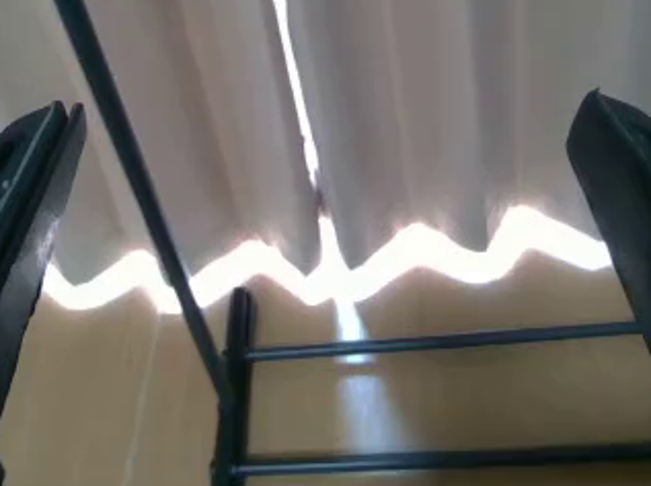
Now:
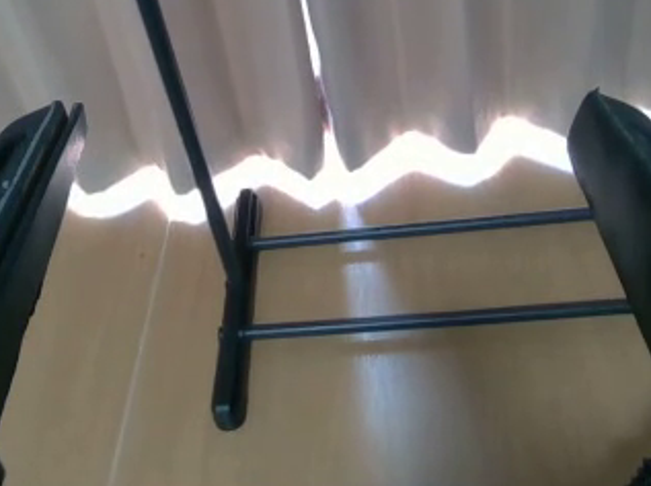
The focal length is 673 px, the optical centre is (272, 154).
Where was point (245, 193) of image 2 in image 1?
[238, 293]
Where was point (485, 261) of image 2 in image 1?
[499, 382]
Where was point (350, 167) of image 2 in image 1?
[350, 264]
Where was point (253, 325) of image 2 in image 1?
[248, 458]
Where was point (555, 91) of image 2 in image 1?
[574, 187]
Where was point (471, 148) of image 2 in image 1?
[481, 245]
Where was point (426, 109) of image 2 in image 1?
[431, 199]
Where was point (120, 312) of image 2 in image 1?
[101, 431]
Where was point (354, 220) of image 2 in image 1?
[357, 330]
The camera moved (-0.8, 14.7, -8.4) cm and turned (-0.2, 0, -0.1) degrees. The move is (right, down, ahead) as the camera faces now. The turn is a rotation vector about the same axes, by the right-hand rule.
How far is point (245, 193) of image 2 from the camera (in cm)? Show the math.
Same point in image 1: (238, 293)
Lens distortion: small
Without the rotation = (238, 293) rotated by (0.2, 0, 0.1) degrees = (238, 290)
Disparity in y = 290 - 193 = 97 px
Pixels from centre = 290 - 154 = 136 px
Depth = (focal length · move down - pixels from centre · move ahead) / disparity = (673 · 14.7 - 136 · (-8.4)) / 97 = (9893.1 - (-1142.4)) / 97 = 11035.5 / 97 = 113.8 cm
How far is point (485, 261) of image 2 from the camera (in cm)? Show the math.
Same point in image 1: (499, 382)
Lens distortion: small
Without the rotation = (499, 382) rotated by (0.2, 0, 0.1) degrees = (498, 380)
Disparity in y = 380 - 261 = 119 px
Pixels from centre = 380 - 154 = 226 px
Depth = (focal length · move down - pixels from centre · move ahead) / disparity = (673 · 14.7 - 226 · (-8.4)) / 119 = (9893.1 - (-1898.4)) / 119 = 11791.5 / 119 = 99.1 cm
